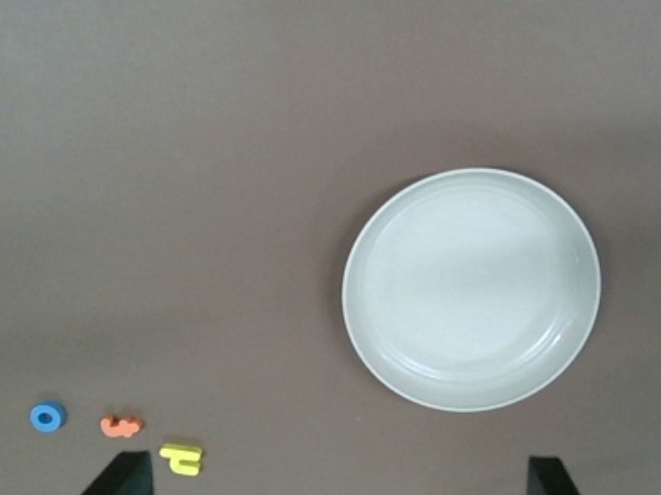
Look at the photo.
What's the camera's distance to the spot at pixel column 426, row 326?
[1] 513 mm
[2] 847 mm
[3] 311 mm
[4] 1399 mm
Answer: 1
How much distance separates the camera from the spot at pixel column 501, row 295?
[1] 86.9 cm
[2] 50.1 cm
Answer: 2
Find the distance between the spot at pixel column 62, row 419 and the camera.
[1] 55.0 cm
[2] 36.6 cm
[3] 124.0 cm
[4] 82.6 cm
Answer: 1
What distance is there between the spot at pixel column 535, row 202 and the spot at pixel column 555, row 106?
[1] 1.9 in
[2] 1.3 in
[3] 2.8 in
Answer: 3
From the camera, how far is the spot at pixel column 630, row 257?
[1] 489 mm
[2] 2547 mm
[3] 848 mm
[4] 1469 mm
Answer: 1
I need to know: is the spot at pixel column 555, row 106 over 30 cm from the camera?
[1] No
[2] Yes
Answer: 2
